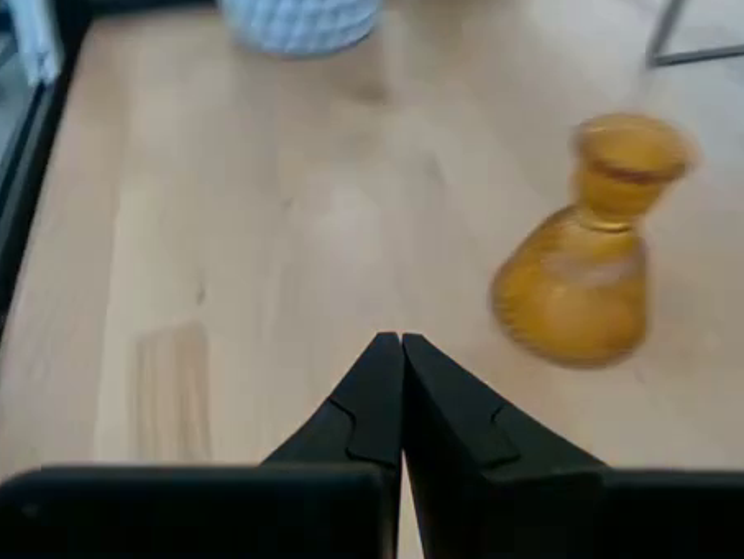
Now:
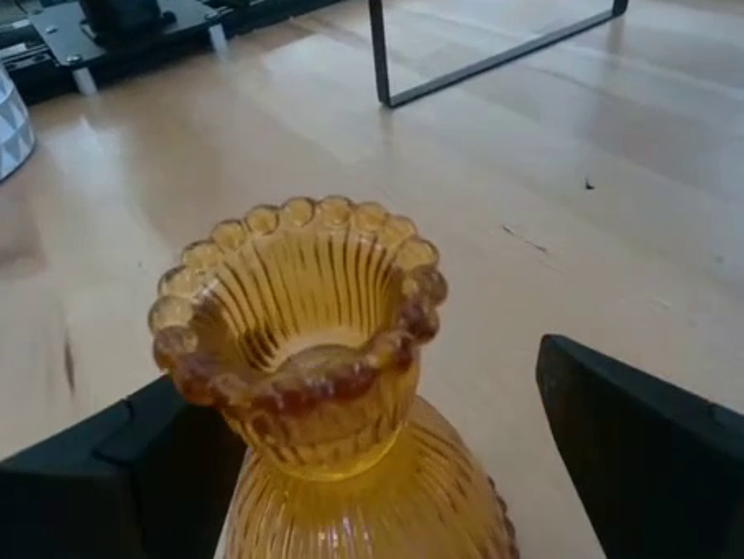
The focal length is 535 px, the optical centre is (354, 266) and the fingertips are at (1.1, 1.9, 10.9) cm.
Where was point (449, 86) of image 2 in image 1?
[712, 59]
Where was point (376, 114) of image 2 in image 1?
[643, 66]
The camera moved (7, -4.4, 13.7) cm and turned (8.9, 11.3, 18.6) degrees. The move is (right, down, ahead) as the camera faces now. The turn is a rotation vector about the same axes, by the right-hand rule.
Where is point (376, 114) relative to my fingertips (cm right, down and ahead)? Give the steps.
Same point in image 1: (643, 66)
Lens distortion: small
Corrected for the turn = (643, 66) rotated by (-8.9, -11.3, -18.6) degrees = (454, 110)
Parallax in x = 454 − 376 = 78 px
Pixels from centre = 454 − 354 = 100 px
Depth = (focal length × move right − pixels from centre × move ahead) / parallax = (535 × 7 − 100 × 13.7) / 78 = (3745 − 1370) / 78 = 2375 / 78 = 30.4 cm
Right of the camera = (x − centre x) × depth / focal length = (376 − 354) × 30.4 / 535 = 1.3 cm
Down from the camera = (y − centre y) × depth / focal length = (114 − 266) × 30.4 / 535 = -8.6 cm
From the fingertips = (right, down, depth) − fingertips = (1.3, -8.6, 30.4) − (1.1, 1.9, 10.9) = (0.2, -10.5, 19.5) cm
Between the fingers? no
